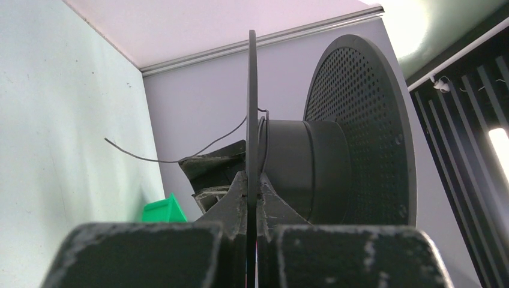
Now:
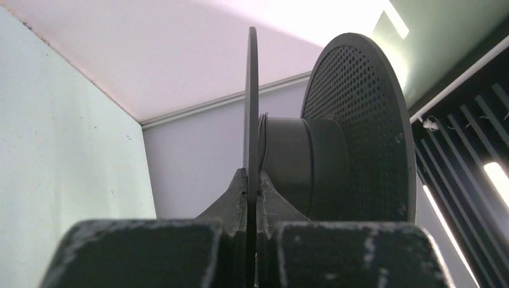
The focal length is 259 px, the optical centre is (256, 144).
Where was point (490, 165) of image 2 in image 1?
[495, 131]
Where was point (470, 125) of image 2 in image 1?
[484, 88]
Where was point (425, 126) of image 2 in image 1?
[435, 86]
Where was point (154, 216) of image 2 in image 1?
[157, 166]
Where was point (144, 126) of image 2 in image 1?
[144, 73]
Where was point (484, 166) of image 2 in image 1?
[490, 132]
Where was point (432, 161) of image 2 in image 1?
[436, 124]
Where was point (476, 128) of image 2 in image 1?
[490, 91]
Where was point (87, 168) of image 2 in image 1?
[87, 117]
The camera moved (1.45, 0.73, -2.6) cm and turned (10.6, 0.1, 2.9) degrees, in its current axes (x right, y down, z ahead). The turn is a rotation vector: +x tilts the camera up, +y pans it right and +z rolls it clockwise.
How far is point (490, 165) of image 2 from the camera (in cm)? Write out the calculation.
Match in image 1: (495, 131)
Lens distortion: small
Without the rotation = (495, 131) rotated by (-10.6, -0.1, -2.9) degrees = (495, 167)
Disparity in x = 495 - 490 = 5 px, too small to triangulate
Estimated depth ≈ 191.6 cm
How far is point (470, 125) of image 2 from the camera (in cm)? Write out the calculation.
Match in image 1: (484, 88)
Lens distortion: small
Without the rotation = (484, 88) rotated by (-10.6, -0.1, -2.9) degrees = (475, 126)
Disparity in x = 475 - 470 = 5 px, too small to triangulate
Estimated depth ≈ 204.5 cm
